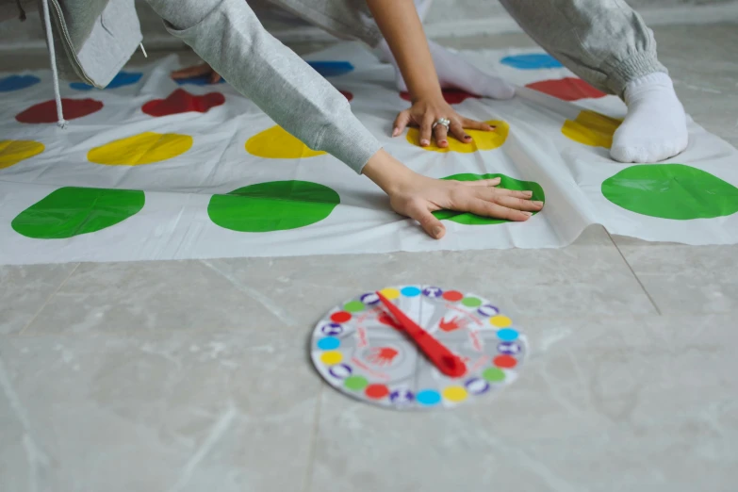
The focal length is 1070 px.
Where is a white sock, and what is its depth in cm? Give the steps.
Location: (456, 73)
Opposite edges: (380, 50), (514, 91)
Size in the image = √((514 - 380)² + (91 - 50)²) = 140 px
True size ≈ 27.0 cm
Depth = focal length × true size / size in the image = 1070 × 27.0 / 140 = 206.4 cm
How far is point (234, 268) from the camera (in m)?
1.456
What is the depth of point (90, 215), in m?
1.609
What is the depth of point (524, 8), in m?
1.914
